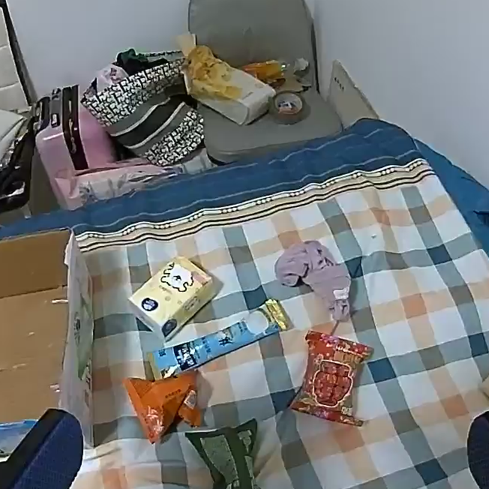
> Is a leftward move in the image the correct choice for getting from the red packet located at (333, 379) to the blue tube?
yes
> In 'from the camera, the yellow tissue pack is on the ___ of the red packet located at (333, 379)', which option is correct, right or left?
left
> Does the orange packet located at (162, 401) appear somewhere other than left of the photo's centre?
no
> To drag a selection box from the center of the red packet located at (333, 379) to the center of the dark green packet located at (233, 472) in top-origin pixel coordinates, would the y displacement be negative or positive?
positive
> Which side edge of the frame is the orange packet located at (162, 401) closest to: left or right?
left
